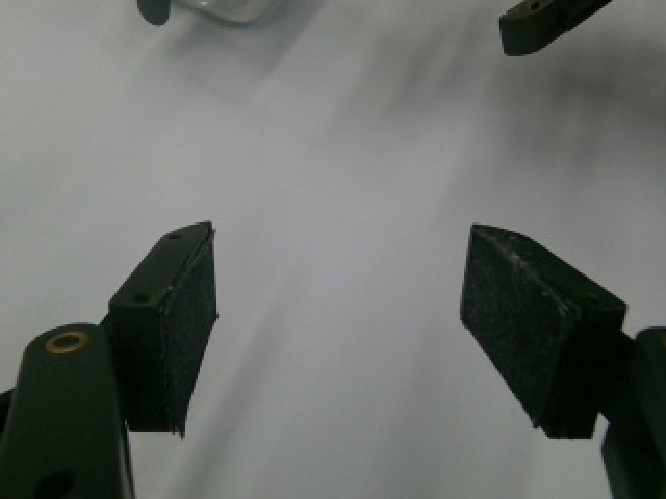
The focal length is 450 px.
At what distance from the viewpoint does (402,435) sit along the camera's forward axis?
6.57 inches

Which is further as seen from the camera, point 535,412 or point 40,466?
point 535,412

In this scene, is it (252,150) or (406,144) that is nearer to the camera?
(252,150)

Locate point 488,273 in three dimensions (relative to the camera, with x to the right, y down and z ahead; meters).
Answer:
(0.033, 0.005, 0.099)

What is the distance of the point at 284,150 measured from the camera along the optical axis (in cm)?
20.6

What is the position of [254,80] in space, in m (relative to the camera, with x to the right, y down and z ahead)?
(-0.039, -0.084, 0.220)

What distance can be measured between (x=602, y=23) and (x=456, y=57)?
0.416ft

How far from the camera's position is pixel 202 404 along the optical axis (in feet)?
0.500

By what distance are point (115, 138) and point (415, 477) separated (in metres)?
0.180

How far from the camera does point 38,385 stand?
5.7 centimetres

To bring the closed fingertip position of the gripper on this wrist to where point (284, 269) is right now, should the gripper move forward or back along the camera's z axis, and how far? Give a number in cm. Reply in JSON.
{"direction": "forward", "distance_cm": 6.9}

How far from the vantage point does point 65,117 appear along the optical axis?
0.604ft

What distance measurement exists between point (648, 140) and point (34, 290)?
32.4 cm

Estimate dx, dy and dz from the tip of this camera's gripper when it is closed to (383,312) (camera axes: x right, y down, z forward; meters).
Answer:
(0.020, 0.019, 0.073)

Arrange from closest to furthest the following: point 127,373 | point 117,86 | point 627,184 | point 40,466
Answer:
point 40,466 < point 127,373 < point 117,86 < point 627,184

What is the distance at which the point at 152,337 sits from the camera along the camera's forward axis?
0.069 metres

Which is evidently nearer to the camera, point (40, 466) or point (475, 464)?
point (40, 466)

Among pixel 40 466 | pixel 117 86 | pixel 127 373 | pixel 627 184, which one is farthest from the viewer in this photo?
pixel 627 184

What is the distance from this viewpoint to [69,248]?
6.37 inches

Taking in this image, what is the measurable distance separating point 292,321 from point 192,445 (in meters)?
0.056

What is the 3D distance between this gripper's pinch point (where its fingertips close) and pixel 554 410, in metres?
0.054

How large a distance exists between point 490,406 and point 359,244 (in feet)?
0.270

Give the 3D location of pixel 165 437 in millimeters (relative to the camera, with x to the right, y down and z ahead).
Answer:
(-56, 63, 145)

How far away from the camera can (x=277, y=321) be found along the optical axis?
172mm

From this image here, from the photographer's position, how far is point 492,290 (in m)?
0.097

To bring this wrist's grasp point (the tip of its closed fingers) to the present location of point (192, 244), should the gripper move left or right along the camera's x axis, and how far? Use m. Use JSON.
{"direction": "left", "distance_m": 0.029}

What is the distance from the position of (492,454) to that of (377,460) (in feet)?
0.148
